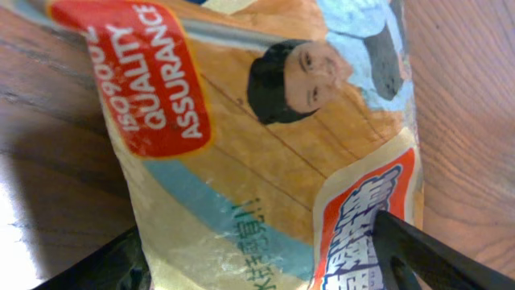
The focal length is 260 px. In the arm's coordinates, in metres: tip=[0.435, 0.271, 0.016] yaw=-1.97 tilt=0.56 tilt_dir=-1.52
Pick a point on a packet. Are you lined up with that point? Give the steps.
Packet: pixel (256, 89)
Going straight down, the gripper lands at: (254, 239)
Gap right in the image: about -0.013 m
Gap up in the image: about 0.053 m
Image right, in the arm's axes = (cos(yaw), sin(yaw)) = (cos(-1.97), sin(-1.97)) = (-0.389, -0.921)
Image up, in the arm's axes = (-sin(yaw), cos(yaw)) = (0.921, -0.389)
Move = gap right * image right + gap up * image up = -0.013 * (-0.389, -0.921) + 0.053 * (0.921, -0.389) = (0.054, -0.009) m
New position = tip + move = (0.435, 0.271) + (0.054, -0.009) = (0.489, 0.262) m
Length of the move = sqrt(0.054^2 + (-0.009)^2) = 0.055 m
Lined up (within 0.02 m)? 0.055 >= 0.02, so no
